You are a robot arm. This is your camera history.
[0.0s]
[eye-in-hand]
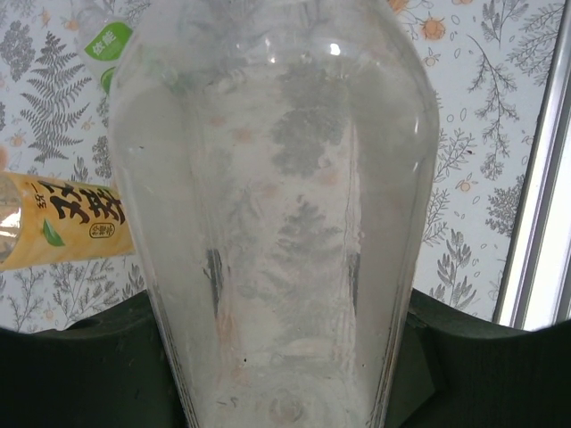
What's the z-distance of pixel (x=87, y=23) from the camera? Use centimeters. 40.5
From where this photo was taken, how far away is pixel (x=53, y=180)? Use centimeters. 24.0
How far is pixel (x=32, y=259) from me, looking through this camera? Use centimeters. 21.6
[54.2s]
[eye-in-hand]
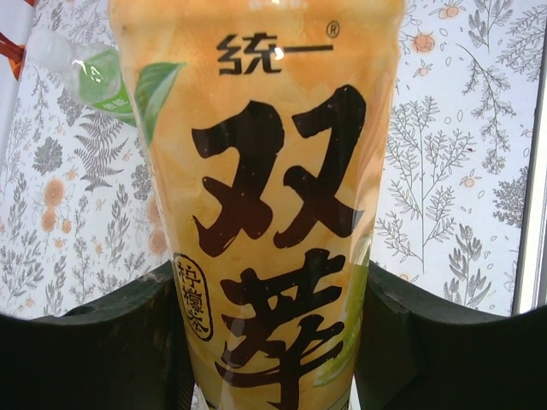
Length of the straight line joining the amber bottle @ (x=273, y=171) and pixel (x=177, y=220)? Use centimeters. 2.5
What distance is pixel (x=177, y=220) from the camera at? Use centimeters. 7.0
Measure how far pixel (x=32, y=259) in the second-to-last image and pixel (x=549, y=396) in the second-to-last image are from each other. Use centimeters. 25.7
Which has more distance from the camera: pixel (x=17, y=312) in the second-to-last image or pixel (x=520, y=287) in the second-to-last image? pixel (x=17, y=312) in the second-to-last image
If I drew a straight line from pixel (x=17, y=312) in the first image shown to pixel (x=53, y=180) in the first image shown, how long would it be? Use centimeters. 27.0
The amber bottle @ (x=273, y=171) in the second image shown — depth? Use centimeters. 5.8
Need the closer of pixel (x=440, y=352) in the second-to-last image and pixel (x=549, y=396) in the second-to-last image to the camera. pixel (x=549, y=396) in the second-to-last image
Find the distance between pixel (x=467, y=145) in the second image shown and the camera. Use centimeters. 30.8
